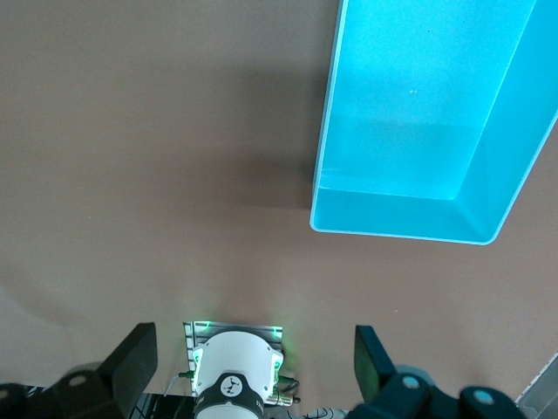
Determine the axial distance between the fingertips and the blue box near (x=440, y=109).
1: 29.4 cm 2: 3.5 cm 3: 14.5 cm 4: 7.2 cm
1: 29.4 cm
To center the gripper on the blue box, go left or right?
1: right 2: left
1: right
